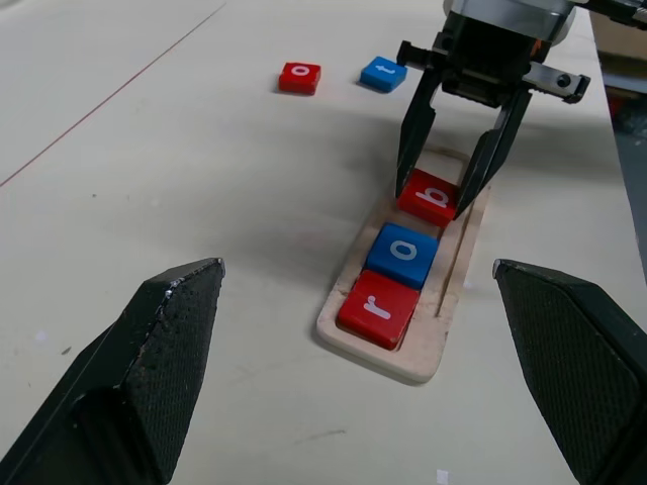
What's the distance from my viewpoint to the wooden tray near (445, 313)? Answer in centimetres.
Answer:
Depth: 20.4 centimetres.
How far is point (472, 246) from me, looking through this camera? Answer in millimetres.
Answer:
The depth is 235 millimetres.
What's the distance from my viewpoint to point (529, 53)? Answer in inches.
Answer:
About 7.8 inches from the camera.
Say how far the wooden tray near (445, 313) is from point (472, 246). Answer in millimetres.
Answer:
Roughly 52 millimetres in a straight line.
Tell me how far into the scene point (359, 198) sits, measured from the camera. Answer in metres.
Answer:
0.258 metres from the camera.
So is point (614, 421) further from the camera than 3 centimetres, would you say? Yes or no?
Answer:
Yes.
